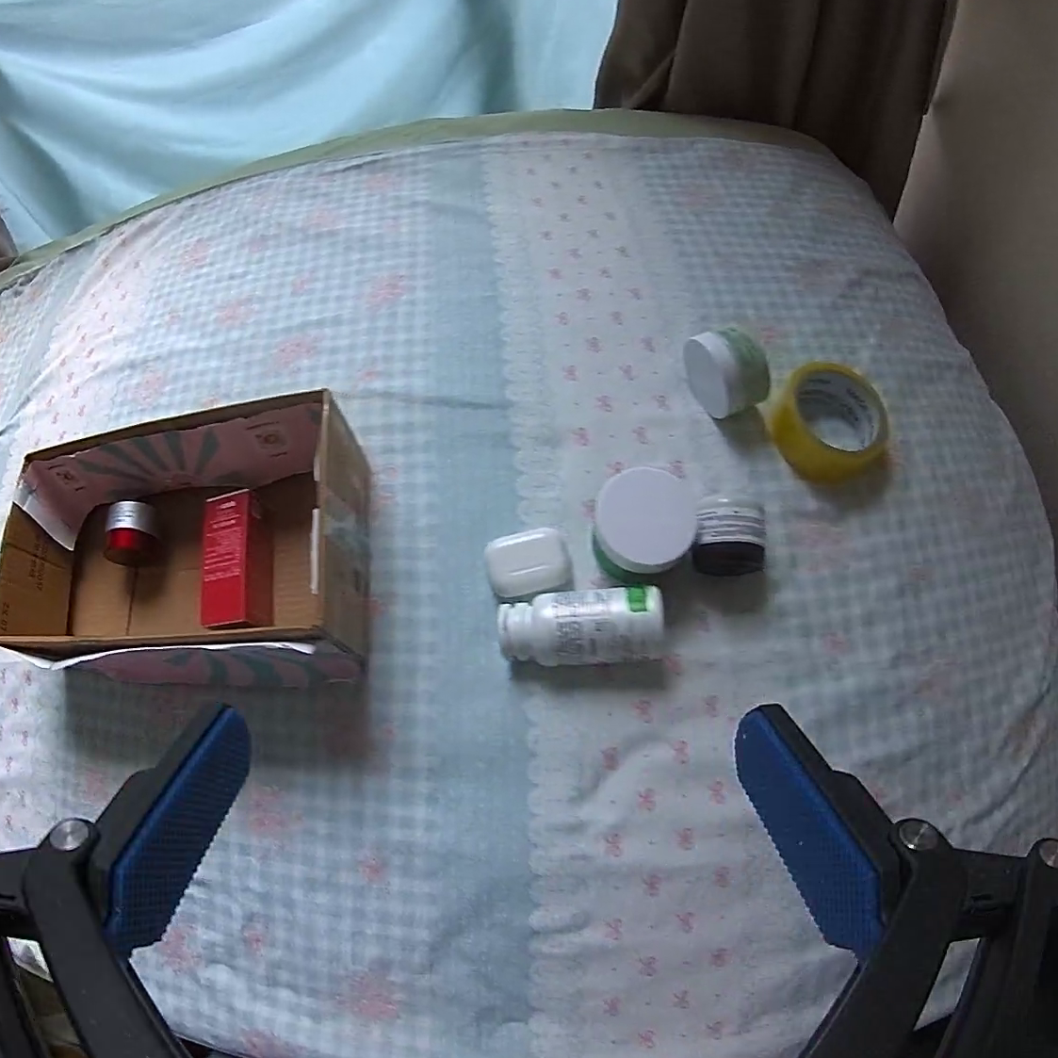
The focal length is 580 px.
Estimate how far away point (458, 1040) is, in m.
0.273
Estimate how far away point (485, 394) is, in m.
0.440
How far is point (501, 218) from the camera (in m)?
0.510
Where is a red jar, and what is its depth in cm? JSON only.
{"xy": [130, 532], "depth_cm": 39.7}
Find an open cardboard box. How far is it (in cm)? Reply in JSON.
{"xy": [342, 469], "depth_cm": 36.2}
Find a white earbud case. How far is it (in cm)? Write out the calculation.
Location: (528, 561)
Edge pixels: (487, 574), (568, 554)
Apparent span = √((568 − 487)² + (574 − 554)²) = 83 px
Actual span ≈ 5.5 cm
Depth = focal length × actual span ÷ apparent span = 580 × 5.5 ÷ 83 = 38.4 cm
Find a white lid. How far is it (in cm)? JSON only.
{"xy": [643, 526], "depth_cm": 34.0}
